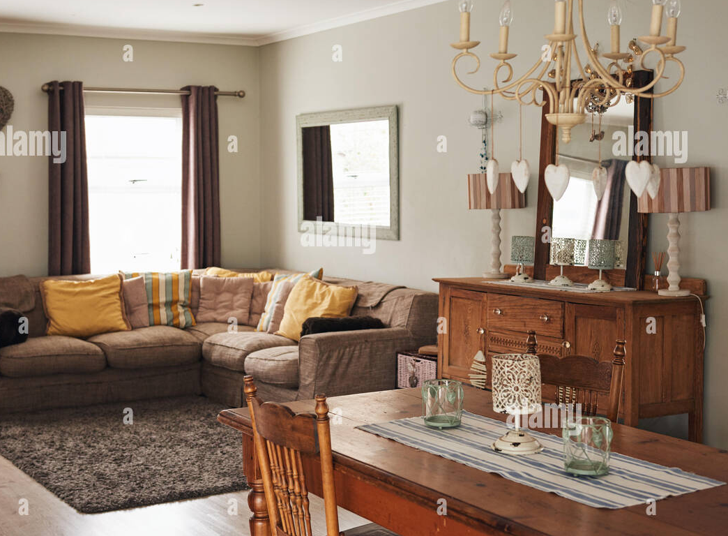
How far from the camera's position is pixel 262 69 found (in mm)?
7759

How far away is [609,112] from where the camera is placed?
4.60m

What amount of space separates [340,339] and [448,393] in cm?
278

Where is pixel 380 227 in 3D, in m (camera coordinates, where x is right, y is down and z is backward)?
(0.12, -0.29, -6.38)

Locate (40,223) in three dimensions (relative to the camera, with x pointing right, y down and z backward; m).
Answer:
(-2.50, -0.34, -6.90)

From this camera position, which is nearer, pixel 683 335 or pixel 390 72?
pixel 683 335

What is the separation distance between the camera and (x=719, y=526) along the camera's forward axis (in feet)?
5.99

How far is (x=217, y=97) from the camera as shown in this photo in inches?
299

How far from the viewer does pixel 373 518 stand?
2.22 meters

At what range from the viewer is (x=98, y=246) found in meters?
7.25

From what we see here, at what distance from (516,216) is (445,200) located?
0.64 metres

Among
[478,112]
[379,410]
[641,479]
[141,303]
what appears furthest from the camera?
[141,303]

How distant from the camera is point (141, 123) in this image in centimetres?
738

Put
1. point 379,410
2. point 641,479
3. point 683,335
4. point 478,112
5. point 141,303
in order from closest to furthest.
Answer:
1. point 641,479
2. point 379,410
3. point 683,335
4. point 478,112
5. point 141,303

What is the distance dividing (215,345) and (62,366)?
3.34 feet

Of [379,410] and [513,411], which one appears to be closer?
[513,411]

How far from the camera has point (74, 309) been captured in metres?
6.39

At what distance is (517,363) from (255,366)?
11.5 feet

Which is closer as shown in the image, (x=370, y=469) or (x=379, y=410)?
(x=370, y=469)

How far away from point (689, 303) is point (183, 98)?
4701mm

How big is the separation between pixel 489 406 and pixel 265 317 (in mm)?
3792

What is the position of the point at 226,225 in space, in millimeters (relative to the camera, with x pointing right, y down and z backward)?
(-1185, -363, -7719)

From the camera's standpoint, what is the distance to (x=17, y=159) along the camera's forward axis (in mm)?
6794
